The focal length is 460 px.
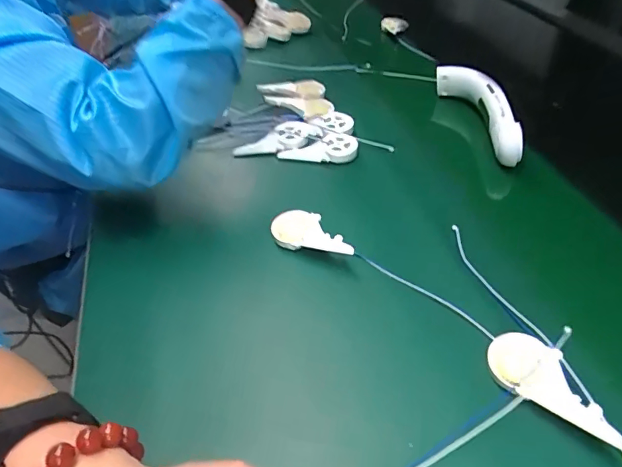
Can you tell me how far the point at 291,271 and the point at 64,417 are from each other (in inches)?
12.12

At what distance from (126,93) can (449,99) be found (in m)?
0.443

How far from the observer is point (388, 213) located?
511 mm

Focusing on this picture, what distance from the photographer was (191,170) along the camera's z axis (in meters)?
0.567

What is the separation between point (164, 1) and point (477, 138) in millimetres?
580

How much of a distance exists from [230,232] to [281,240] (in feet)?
0.457

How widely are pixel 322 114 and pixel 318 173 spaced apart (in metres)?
0.099

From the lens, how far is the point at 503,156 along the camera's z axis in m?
0.538

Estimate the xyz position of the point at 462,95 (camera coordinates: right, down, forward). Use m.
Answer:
(0.210, -0.191, 0.632)

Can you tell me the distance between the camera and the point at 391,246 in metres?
0.514

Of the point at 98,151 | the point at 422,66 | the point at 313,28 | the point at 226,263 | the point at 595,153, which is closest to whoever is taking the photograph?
the point at 98,151

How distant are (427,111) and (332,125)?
19.3 cm

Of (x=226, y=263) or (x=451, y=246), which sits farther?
(x=226, y=263)

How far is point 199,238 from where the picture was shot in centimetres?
56.3

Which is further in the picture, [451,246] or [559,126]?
[559,126]

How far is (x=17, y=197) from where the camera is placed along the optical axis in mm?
565

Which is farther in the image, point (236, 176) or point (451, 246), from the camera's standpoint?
point (236, 176)

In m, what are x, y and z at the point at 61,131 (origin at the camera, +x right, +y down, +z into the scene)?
(-0.228, -0.093, 0.416)

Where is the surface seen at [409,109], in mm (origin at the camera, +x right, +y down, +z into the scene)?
(158, -200, 737)

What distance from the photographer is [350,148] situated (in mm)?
547

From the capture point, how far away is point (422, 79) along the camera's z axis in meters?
0.693

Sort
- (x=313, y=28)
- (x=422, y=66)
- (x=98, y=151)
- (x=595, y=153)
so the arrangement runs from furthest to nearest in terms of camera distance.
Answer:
1. (x=313, y=28)
2. (x=422, y=66)
3. (x=595, y=153)
4. (x=98, y=151)

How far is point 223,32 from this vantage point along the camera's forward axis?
435 millimetres
